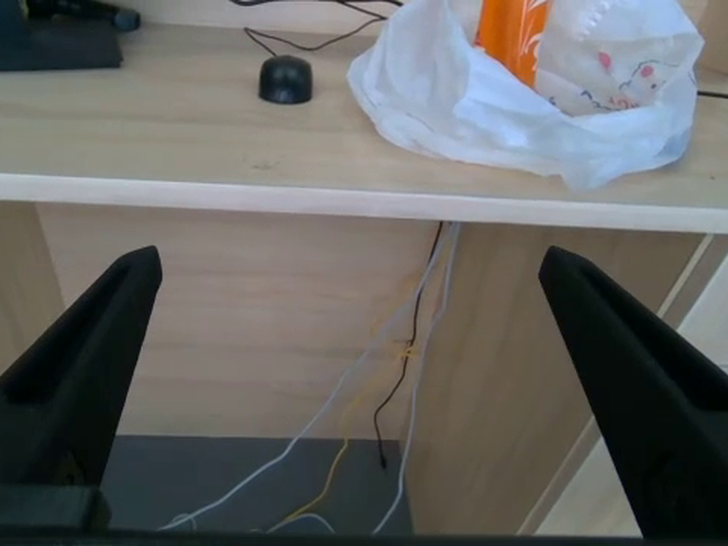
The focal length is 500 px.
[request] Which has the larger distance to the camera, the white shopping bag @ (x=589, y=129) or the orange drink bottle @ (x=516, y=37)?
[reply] The orange drink bottle is the more distant one.
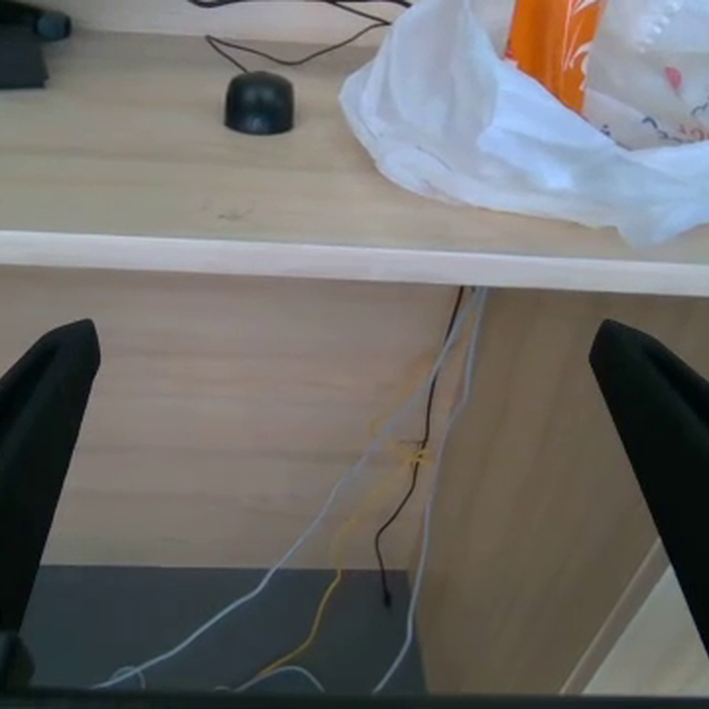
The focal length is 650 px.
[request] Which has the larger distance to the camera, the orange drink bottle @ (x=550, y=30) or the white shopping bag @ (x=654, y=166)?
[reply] The orange drink bottle is the more distant one.
